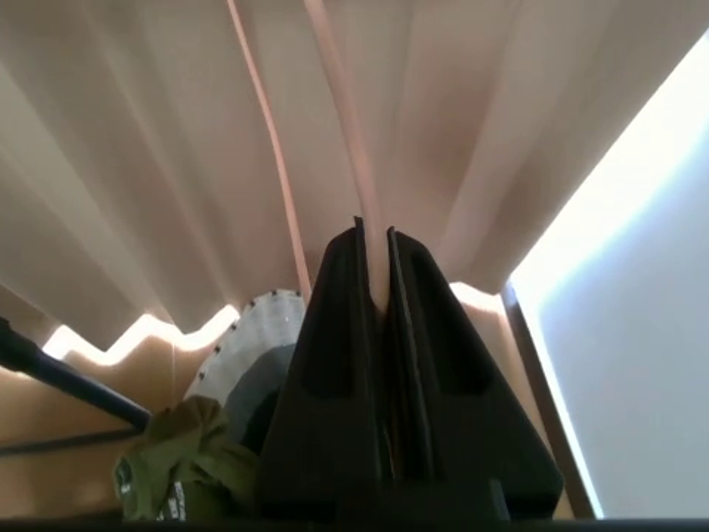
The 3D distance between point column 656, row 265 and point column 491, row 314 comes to 18 inches.
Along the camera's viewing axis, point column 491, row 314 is 45 inches out.
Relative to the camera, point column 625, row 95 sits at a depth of 25 inches.
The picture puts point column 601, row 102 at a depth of 26 inches.
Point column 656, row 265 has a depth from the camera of 28 inches.
